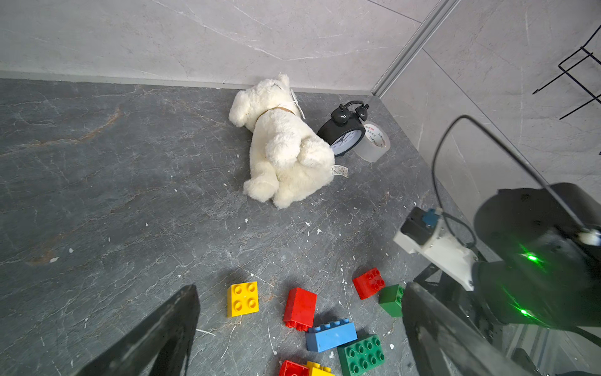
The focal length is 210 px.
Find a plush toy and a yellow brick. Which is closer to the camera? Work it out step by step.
Plush toy: at (291, 155), depth ≈ 29.6 cm
Yellow brick: at (243, 293), depth ≈ 25.6 cm
Compare the depths: 25.6 < 29.6
Closer to the camera: yellow brick
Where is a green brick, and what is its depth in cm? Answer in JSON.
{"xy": [360, 354], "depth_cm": 29.4}
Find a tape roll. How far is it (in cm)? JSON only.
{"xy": [372, 146], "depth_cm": 52.8}
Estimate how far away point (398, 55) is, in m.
0.733
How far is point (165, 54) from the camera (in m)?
0.405
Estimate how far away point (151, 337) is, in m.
0.068
